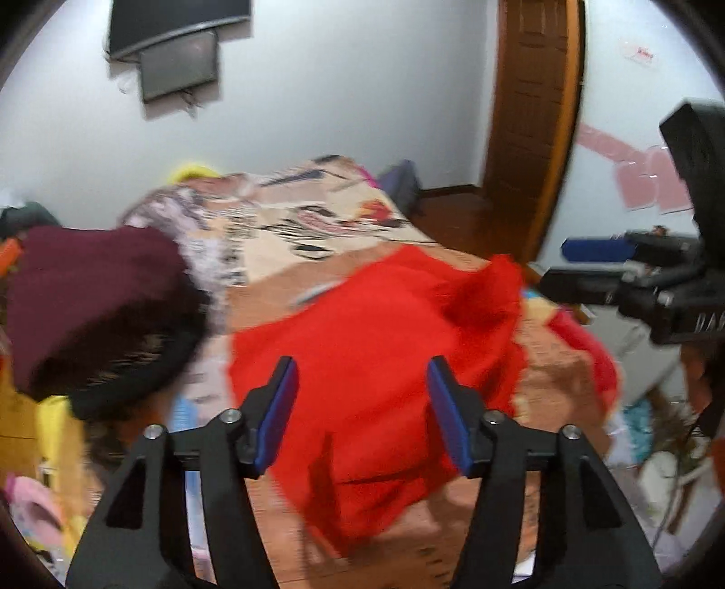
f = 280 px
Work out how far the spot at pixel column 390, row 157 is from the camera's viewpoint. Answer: 1689 mm
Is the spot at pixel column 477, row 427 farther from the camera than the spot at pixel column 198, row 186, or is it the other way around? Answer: The spot at pixel column 198, row 186
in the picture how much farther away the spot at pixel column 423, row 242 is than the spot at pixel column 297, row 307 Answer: 181 mm
